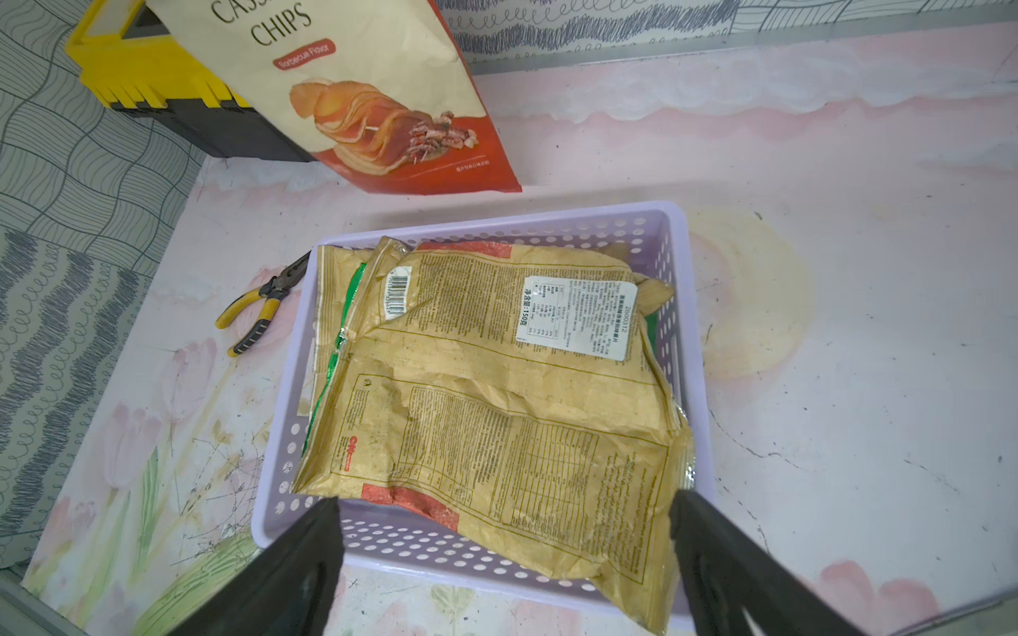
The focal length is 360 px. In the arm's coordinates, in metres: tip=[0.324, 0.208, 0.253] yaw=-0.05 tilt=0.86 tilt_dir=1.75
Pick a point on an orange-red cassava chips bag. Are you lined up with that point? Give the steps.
Orange-red cassava chips bag: pixel (351, 71)
Going straight down, the gripper lands at: (565, 481)
Gap right in the picture ≈ -0.137 m
Gap up in the picture ≈ 0.266 m
Picture right, in the arm's axes = (cos(yaw), sin(yaw)) = (cos(-0.05), sin(-0.05)) = (0.999, -0.050)
Picture up, in the arm's axes = (-sin(yaw), cos(yaw)) = (0.050, 0.999)
Move = gap right × picture right + gap up × picture up = -0.137 × (0.999, -0.050) + 0.266 × (0.050, 0.999) = (-0.124, 0.273) m
New position = tip + move = (0.324, 0.208) + (-0.124, 0.273) = (0.200, 0.481) m
Distance to move = √((-0.124)² + 0.273²) = 0.300 m
Lined up (within 0.02 m)? 0.300 ≥ 0.02, so no
